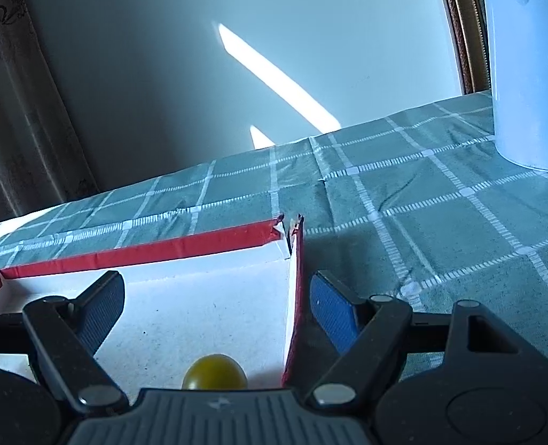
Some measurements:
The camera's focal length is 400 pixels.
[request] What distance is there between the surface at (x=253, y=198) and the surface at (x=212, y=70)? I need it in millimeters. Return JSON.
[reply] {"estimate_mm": 742}
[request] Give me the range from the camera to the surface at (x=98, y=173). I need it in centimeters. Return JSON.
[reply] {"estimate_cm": 132.2}
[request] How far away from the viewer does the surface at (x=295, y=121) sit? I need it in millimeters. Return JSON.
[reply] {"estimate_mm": 1070}
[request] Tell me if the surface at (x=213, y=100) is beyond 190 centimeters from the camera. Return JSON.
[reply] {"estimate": false}
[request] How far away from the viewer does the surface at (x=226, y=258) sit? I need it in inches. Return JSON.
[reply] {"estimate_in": 12.7}
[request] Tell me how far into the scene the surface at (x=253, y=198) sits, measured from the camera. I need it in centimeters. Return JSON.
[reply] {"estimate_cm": 43.9}
